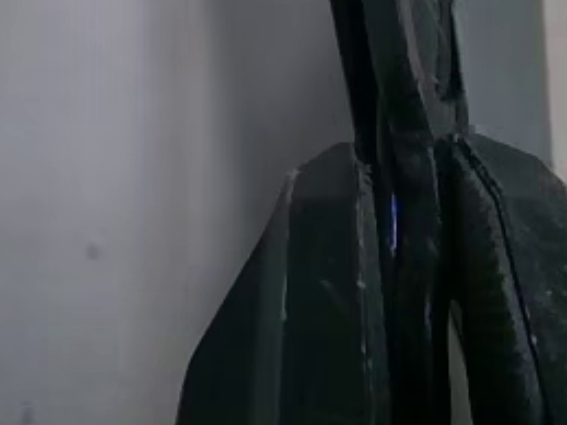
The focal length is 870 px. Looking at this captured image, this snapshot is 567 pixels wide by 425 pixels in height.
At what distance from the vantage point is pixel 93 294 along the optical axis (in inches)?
6.02

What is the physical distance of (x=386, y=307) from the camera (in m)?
0.076

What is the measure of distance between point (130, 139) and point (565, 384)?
0.108m

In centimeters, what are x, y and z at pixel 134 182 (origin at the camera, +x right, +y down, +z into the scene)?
(-2.6, -0.5, 15.3)

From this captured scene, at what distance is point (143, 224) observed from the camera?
0.152 m

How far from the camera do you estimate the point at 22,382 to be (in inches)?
6.06

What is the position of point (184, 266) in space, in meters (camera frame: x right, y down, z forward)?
(-0.016, 0.009, 0.148)

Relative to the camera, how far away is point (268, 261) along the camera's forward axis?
0.075 metres

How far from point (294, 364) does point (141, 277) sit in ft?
0.290

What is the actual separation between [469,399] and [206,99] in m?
0.093

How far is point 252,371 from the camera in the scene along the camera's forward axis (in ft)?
0.215

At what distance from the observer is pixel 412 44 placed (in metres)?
0.085

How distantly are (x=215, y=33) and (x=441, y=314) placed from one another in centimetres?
8.9

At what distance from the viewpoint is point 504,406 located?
64 mm

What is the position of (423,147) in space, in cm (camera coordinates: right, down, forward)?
(1.3, -0.6, 8.1)

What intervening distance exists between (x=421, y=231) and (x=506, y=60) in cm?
6.2

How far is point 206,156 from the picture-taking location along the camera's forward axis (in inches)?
5.89

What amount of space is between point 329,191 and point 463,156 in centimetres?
1.3
